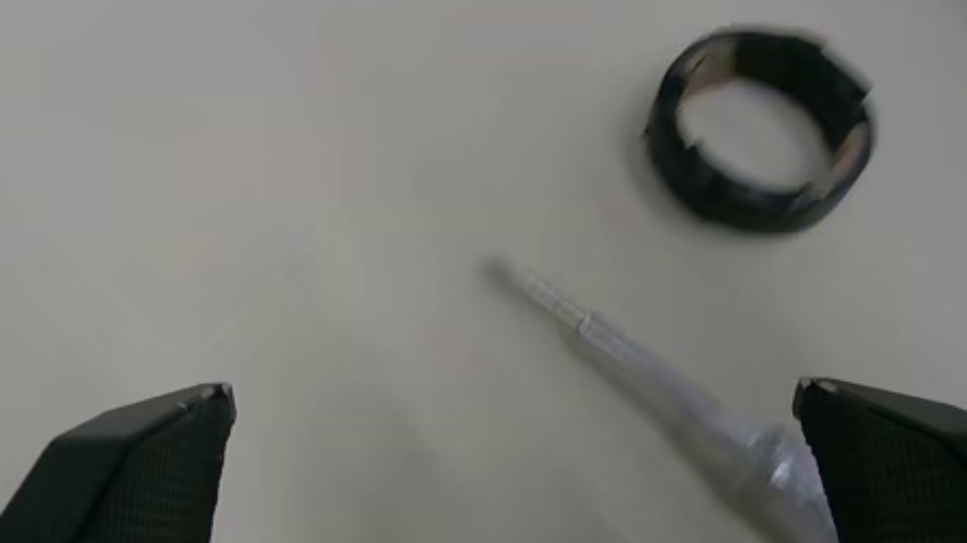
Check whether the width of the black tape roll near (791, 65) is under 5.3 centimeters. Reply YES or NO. YES
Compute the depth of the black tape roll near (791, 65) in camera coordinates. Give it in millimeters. 167 millimeters
